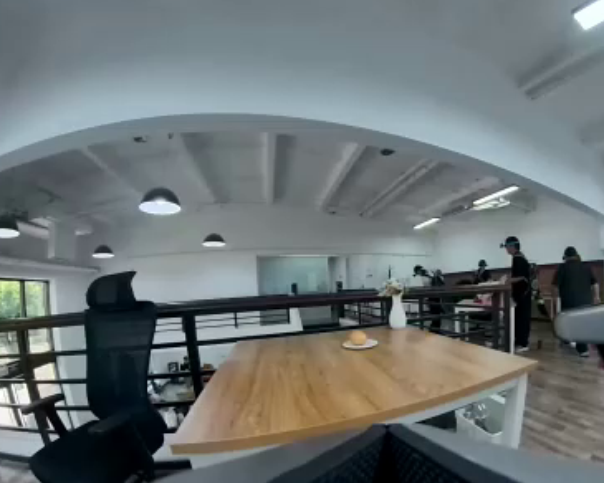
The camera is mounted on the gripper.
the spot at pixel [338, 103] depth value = 1.8 m
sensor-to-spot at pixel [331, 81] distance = 1.8 m
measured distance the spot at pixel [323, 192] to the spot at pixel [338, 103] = 4.9 m
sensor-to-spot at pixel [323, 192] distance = 6.7 m
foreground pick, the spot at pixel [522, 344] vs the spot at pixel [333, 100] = the spot at pixel [333, 100]
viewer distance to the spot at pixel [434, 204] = 5.8 m
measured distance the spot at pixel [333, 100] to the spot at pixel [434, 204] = 5.0 m
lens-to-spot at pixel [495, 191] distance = 4.3 m
